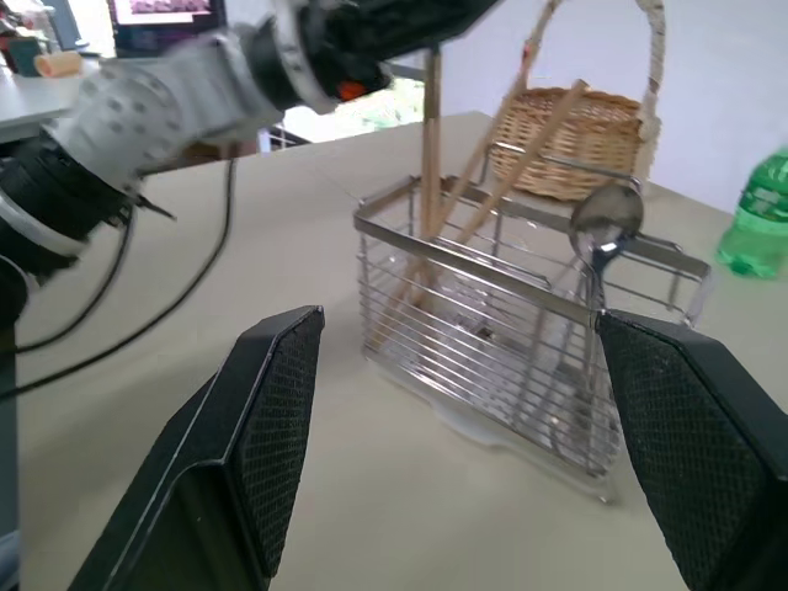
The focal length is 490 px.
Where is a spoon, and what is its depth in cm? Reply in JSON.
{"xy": [606, 222], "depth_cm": 25.2}
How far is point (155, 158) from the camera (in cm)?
27.8
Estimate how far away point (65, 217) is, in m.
0.271
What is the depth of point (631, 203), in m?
0.250
